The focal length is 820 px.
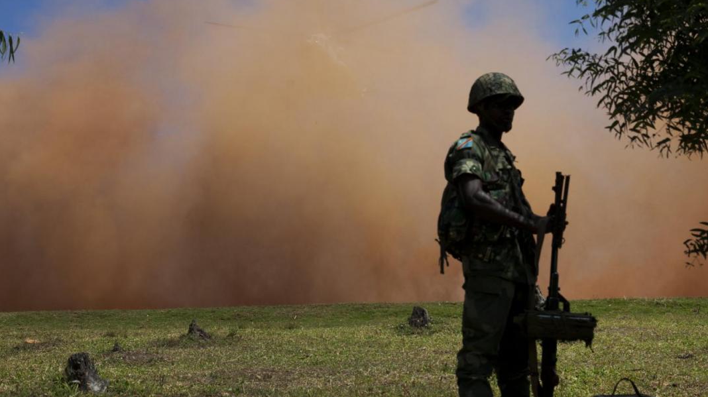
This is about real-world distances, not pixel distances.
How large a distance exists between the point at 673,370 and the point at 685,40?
5988 mm

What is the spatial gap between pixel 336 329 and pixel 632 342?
6.70 meters

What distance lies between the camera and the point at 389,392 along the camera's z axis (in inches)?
359

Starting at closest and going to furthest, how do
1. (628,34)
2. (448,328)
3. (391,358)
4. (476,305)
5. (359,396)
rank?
(476,305) < (628,34) < (359,396) < (391,358) < (448,328)

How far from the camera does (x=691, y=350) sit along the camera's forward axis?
13504mm

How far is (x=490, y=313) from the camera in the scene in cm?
549

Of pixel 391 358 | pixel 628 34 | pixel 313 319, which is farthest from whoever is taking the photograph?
pixel 313 319

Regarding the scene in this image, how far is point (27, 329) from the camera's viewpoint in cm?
2128

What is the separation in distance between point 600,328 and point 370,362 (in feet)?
23.5

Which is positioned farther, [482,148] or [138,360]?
[138,360]

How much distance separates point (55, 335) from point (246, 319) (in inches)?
211

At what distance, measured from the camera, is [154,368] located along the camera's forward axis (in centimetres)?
1195

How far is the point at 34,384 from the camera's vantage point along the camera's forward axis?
9.64 meters

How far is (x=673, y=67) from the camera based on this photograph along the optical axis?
683 cm

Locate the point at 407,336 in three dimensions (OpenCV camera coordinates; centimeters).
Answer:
(107, 277, 1650)

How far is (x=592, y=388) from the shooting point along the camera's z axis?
31.1 feet

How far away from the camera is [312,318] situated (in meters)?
22.5

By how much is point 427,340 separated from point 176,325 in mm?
8611

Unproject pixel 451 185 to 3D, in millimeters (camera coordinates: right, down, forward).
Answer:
(677, -87, 5685)

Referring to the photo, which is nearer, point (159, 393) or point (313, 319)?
point (159, 393)

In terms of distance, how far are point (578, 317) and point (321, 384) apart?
5351mm

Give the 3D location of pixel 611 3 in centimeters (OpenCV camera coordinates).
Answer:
(219, -166, 696)

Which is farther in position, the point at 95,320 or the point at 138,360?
the point at 95,320
